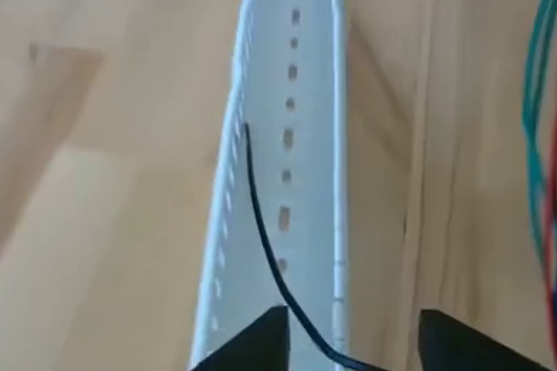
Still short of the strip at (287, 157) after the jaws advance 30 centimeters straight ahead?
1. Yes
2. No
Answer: 2
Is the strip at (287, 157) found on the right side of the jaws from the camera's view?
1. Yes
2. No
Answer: 2
